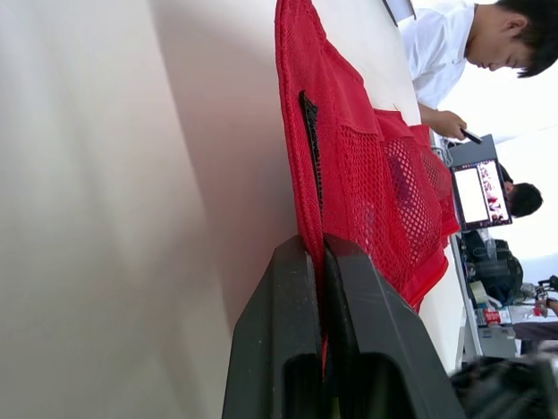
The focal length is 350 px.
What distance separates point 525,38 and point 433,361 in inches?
48.42

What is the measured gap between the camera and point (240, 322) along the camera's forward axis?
0.066 meters

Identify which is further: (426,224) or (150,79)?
(426,224)

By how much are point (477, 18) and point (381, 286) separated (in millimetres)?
1202

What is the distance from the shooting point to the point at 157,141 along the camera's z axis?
99 mm

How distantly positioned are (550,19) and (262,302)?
125.7 centimetres

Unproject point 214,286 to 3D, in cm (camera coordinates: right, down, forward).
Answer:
(-1.8, 2.2, 9.9)

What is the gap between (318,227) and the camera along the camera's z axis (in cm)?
8.1

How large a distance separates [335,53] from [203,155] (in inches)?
3.58

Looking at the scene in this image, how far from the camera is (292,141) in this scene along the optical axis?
86 mm

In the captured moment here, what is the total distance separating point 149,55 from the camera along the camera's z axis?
4.16 inches

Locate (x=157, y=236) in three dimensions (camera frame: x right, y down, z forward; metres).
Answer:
(-0.031, 0.007, 0.090)

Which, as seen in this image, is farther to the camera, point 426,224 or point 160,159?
point 426,224

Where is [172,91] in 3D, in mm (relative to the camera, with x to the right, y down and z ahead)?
(-33, -37, 110)

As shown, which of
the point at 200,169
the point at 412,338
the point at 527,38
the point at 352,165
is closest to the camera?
the point at 412,338

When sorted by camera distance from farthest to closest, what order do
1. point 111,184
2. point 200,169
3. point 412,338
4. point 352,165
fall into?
1. point 352,165
2. point 200,169
3. point 111,184
4. point 412,338

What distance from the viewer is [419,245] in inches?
8.38

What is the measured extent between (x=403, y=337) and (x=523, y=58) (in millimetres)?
1223

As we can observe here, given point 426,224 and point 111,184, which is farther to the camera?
point 426,224

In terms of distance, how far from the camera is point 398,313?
0.063 metres

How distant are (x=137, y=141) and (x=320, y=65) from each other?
6.9 cm

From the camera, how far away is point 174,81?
112 millimetres

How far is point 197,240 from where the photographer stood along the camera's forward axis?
3.93 inches
